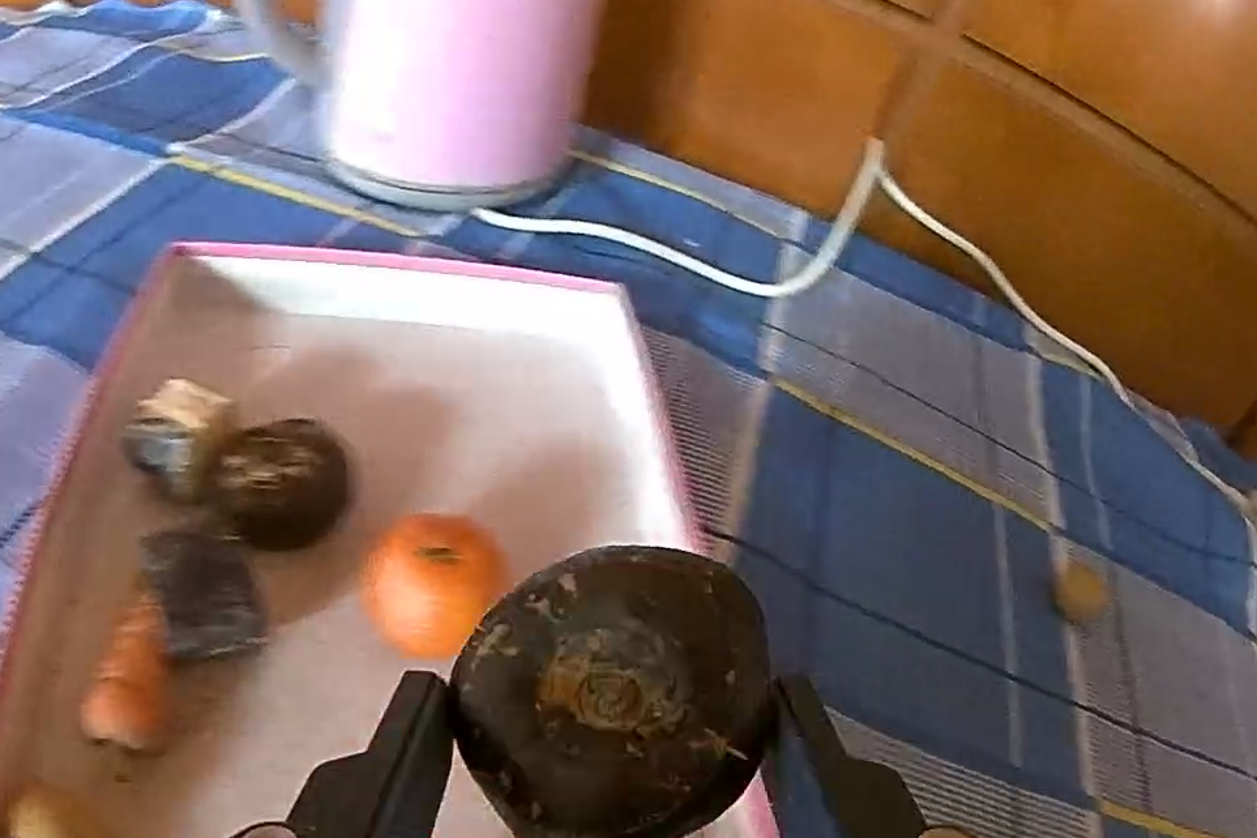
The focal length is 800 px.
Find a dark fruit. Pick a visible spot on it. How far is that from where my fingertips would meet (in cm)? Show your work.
Where the fingertips would meet: at (598, 685), depth ≈ 13.1 cm
Dark fruit: at (611, 691), depth ≈ 10.4 cm
Forward = object depth − fingertip depth = 10.4 − 13.1 = -2.7 cm
Right of the fingertips ≈ 0.2 cm
Down from the fingertips ≈ -0.6 cm
Distance = √(forward² + right² + down²) = √((-2.7)² + 0.2² + (-0.6)²) = 2.8 cm
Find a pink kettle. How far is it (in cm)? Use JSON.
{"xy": [445, 60], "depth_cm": 33.5}
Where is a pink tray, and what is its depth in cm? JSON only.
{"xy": [481, 390], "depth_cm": 29.8}
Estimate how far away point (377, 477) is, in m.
0.256
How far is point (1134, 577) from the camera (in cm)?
35.0
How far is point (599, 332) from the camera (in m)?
0.325
